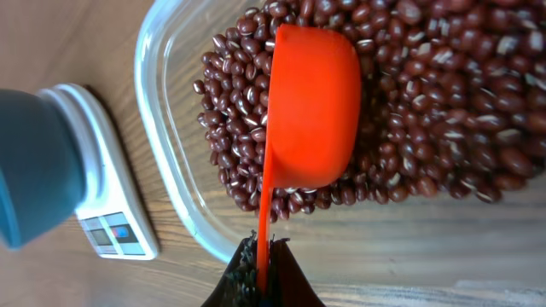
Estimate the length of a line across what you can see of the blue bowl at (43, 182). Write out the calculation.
Actual size ≈ 12.8 cm
Opposite edges: (42, 101), (42, 233)
Size in the image = 233 - 101 = 132 px
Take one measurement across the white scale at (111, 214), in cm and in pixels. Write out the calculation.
Actual size ≈ 21.3 cm
Opposite edges: (62, 83), (127, 258)
Size in the image = √((127 - 62)² + (258 - 83)²) = 187 px
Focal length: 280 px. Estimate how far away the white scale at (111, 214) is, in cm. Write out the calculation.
Distance = focal length · actual size / size in the image = 280 · 21.3 / 187 = 31.9 cm
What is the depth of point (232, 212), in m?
0.224
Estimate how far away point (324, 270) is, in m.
0.183
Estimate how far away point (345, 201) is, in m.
0.124
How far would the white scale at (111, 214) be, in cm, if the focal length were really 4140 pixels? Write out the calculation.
Distance = focal length · actual size / size in the image = 4140 · 21.3 / 187 = 471.6 cm
